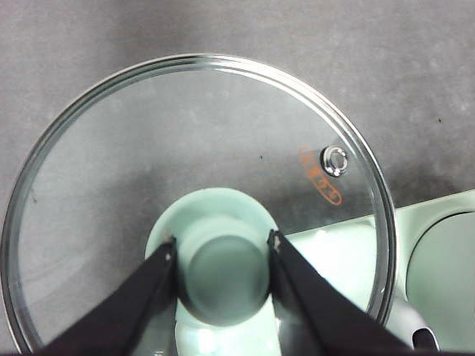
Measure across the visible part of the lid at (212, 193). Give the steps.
Physical span ≈ 15.0 cm
Edges: (7, 210), (382, 180)
Span in pixels = √((382 − 7)² + (210 − 180)²) = 376 px
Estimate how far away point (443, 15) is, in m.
0.483
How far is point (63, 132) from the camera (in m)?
0.143
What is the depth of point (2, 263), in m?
0.141
